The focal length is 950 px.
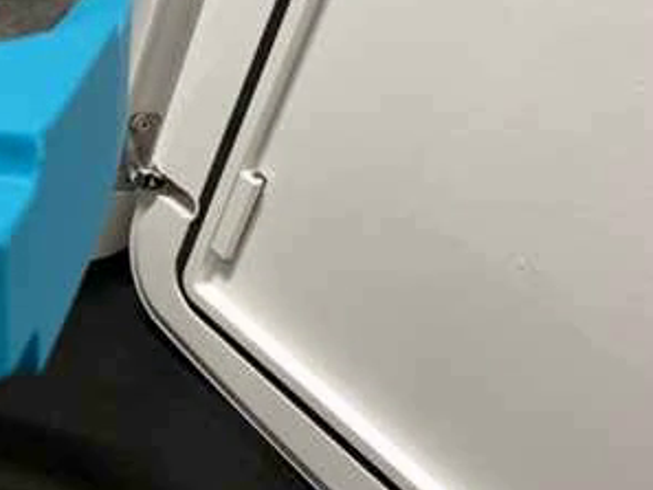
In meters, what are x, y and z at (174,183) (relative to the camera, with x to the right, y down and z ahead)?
(-0.052, -0.021, 0.329)

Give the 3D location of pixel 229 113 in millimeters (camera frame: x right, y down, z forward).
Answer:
(-31, -43, 311)

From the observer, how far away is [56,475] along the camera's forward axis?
0.939ft

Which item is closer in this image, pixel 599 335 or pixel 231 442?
pixel 599 335

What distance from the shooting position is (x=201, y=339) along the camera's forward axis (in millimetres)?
334

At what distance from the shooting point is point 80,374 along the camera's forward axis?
32.1 centimetres

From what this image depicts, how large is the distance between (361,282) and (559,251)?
0.202 feet

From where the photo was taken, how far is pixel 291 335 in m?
0.32

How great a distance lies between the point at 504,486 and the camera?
286 millimetres

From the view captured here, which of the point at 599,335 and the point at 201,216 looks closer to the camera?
the point at 599,335

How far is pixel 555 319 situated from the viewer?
0.881ft

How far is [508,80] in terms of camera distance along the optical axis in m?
0.26

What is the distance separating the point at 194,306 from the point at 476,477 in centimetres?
10.8

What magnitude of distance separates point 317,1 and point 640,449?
150 mm

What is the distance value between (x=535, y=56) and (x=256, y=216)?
4.14 inches

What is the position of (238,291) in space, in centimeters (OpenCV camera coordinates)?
(-3.0, 1.6, 32.7)

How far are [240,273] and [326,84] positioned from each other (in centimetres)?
7.3

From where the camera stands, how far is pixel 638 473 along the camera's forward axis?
10.42 inches

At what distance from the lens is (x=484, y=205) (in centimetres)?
27.3

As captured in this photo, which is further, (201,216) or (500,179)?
(201,216)

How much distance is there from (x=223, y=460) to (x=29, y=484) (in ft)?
0.21
